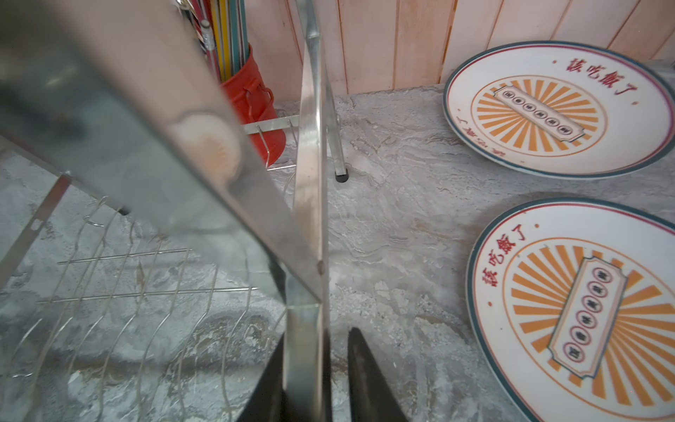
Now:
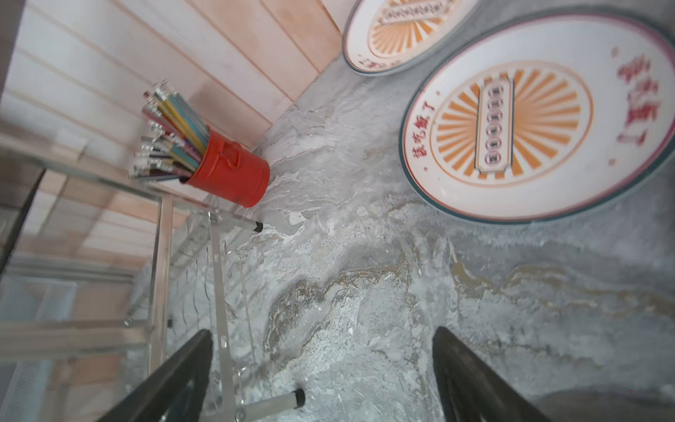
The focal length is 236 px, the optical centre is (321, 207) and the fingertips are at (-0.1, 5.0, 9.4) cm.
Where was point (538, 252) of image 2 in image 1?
out of view
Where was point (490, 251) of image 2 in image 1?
out of view
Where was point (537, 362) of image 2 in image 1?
out of view
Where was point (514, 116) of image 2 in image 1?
[615, 321]
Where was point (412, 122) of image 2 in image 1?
[496, 237]
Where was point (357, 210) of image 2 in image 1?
[377, 284]
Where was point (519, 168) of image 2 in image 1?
[602, 389]
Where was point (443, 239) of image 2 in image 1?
[474, 403]
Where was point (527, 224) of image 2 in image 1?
out of view
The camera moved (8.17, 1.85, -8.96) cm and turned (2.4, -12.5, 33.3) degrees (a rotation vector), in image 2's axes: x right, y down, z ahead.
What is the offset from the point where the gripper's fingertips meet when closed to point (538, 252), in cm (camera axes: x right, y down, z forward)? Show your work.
Same point in image 1: out of view, so can't triangulate
Depth: about 17.3 cm
Right of the camera: about 16.0 cm
Down from the camera: about 3.1 cm
Offset = (right, down, depth) - fingertips = (16.0, 3.1, 17.3) - (-0.1, 5.0, 9.4) = (16.1, -1.9, 7.9) cm
Between the fingers? no
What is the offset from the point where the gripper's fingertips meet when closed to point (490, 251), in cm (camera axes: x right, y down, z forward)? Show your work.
Same point in image 1: out of view, so can't triangulate
Depth: about 19.2 cm
Right of the camera: about 13.9 cm
Down from the camera: about 3.4 cm
Offset = (right, down, depth) - fingertips = (13.9, 3.4, 19.2) - (-0.1, 5.0, 9.4) = (14.0, -1.6, 9.8) cm
Between the fingers? no
